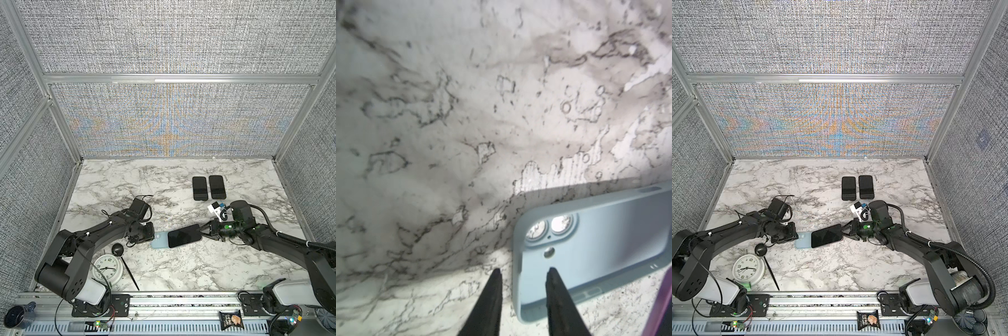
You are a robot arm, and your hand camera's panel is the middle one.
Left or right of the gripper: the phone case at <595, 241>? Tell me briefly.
From what I can see, right.
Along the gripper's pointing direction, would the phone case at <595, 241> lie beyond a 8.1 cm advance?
No
